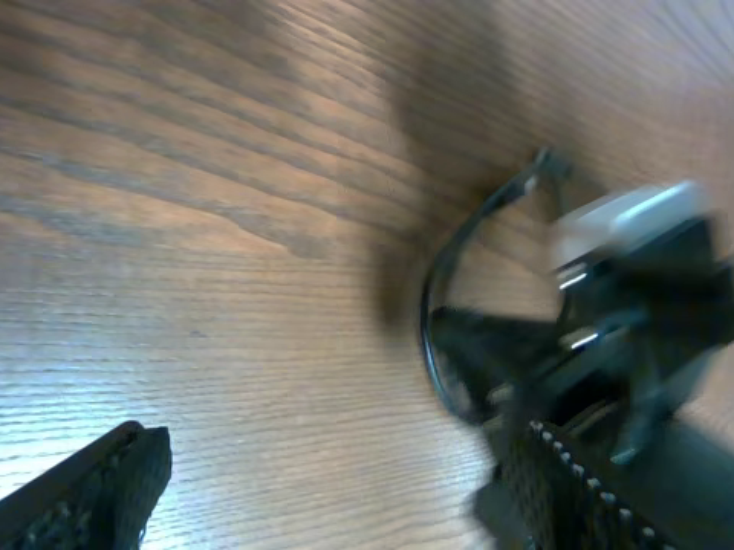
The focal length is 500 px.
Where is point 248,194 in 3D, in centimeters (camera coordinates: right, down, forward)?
(-4.8, -3.3, 20.0)

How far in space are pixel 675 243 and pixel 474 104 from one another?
15.5 cm

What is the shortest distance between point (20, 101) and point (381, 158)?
0.482 feet

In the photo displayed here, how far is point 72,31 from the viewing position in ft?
0.504

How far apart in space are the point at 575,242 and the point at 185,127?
0.459ft

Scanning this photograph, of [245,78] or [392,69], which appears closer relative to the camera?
[245,78]

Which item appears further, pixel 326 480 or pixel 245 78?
pixel 326 480

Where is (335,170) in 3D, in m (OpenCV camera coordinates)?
(-0.014, -0.047, 0.224)

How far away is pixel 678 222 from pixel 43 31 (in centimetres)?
20.1

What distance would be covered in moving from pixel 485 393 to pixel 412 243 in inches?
3.31

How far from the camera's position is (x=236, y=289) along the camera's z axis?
0.204m

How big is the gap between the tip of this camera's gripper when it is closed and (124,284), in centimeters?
11.9

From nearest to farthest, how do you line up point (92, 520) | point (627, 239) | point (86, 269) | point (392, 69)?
point (92, 520), point (627, 239), point (86, 269), point (392, 69)

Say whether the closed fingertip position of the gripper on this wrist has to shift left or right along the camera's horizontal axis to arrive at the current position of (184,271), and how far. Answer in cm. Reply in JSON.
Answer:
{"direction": "left", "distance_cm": 6.5}

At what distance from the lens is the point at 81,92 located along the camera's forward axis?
0.158 metres

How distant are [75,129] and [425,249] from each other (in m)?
0.172

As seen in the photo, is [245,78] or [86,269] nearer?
[86,269]

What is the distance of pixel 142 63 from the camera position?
0.552ft

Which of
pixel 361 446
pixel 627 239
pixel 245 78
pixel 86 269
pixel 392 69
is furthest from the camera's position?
pixel 361 446

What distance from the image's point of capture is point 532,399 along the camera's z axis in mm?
181

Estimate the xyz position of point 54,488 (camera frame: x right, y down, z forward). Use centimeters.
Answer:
(-4.2, 2.9, 6.5)

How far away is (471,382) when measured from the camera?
22.9 centimetres

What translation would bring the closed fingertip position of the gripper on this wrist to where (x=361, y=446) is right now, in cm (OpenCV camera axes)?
(0.3, 5.7, 16.8)

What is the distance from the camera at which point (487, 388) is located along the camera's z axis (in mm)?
220

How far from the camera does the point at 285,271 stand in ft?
0.711

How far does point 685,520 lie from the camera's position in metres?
0.062

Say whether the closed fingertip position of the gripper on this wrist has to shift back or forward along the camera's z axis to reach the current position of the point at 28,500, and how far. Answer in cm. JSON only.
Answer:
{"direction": "back", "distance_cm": 3.4}
